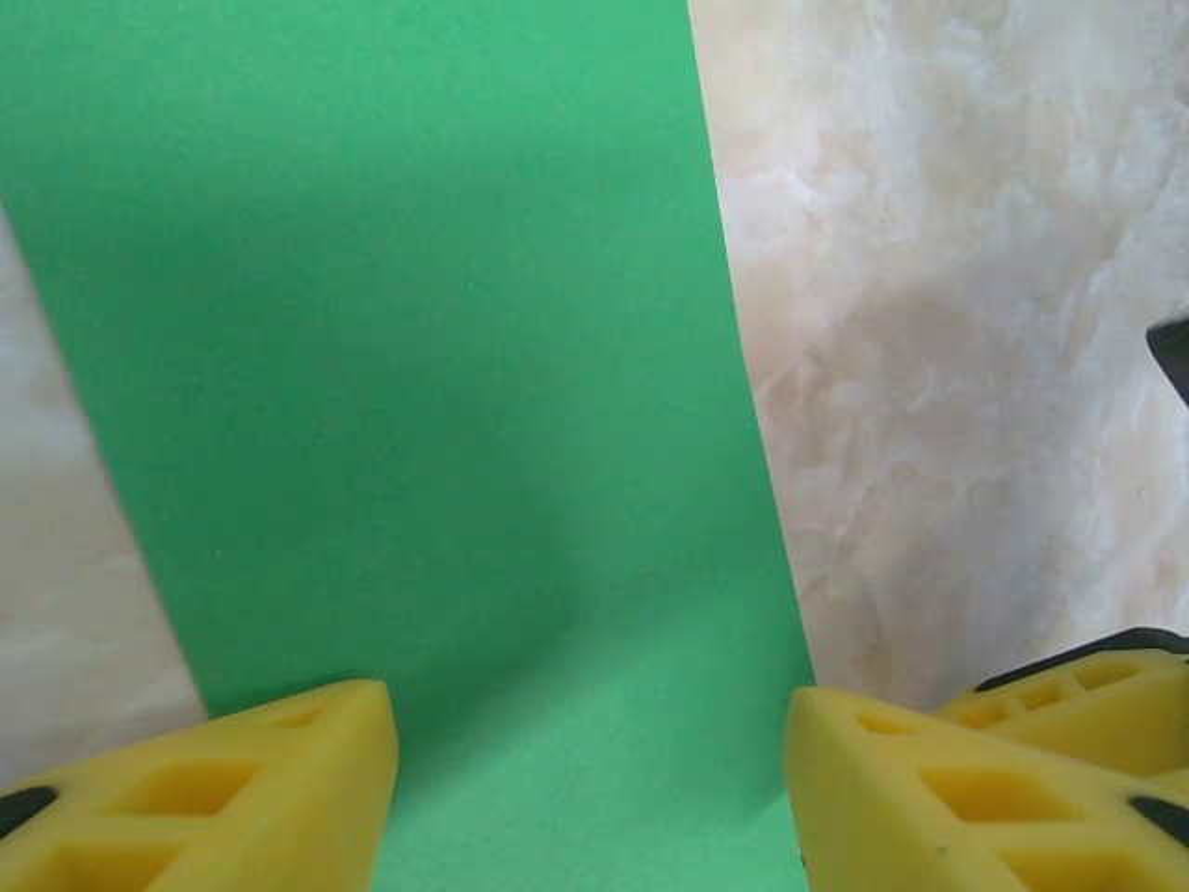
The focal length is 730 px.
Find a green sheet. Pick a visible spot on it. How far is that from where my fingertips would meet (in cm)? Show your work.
Where the fingertips would meet: pixel (588, 719), depth ≈ 9.4 cm
Green sheet: pixel (378, 264), depth ≈ 9.2 cm
Forward = object depth − fingertip depth = 9.2 − 9.4 = -0.2 cm
Right of the fingertips ≈ -2.7 cm
Down from the fingertips ≈ -5.8 cm
Distance = √(forward² + right² + down²) = √((-0.2)² + (-2.7)² + (-5.8)²) = 6.4 cm
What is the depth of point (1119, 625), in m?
0.221
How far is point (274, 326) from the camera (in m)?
0.086
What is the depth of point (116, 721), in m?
0.079
